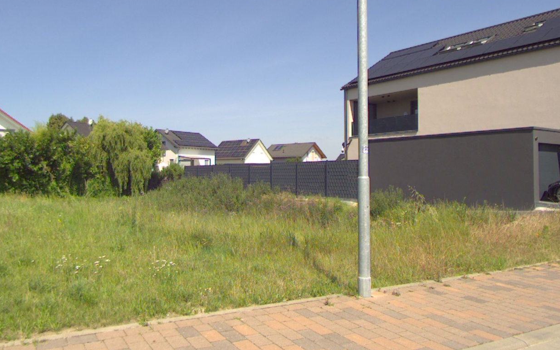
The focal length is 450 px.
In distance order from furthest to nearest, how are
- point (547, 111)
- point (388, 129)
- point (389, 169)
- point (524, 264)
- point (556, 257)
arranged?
point (388, 129)
point (389, 169)
point (547, 111)
point (556, 257)
point (524, 264)

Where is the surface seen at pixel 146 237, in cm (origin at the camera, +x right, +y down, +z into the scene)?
(-236, 105, 771)

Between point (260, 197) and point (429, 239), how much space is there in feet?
68.0

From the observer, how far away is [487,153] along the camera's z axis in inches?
781

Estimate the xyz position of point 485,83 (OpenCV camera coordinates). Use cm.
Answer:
(949, -415, 2239)

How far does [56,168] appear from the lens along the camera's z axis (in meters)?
35.6

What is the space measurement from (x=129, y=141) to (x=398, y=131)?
915 inches

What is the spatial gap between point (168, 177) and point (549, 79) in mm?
27880

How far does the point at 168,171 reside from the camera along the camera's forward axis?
148 feet

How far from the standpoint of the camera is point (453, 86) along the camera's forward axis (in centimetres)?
2348

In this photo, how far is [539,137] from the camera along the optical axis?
19224 mm

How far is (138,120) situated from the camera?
138 feet

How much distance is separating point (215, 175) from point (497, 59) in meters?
17.8

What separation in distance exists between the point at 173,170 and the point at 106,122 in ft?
26.7

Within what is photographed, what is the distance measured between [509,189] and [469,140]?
2.52 m

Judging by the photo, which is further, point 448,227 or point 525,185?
point 525,185

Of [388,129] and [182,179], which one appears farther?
[182,179]

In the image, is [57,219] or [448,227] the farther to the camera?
[57,219]

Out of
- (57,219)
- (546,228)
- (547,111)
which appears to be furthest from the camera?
(547,111)

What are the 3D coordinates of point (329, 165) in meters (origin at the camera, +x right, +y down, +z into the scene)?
(2.77, -0.52, 26.46)

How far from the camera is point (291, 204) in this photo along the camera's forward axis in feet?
79.3

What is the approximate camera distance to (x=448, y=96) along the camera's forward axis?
23762mm

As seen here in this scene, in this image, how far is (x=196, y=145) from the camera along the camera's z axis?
74675 millimetres
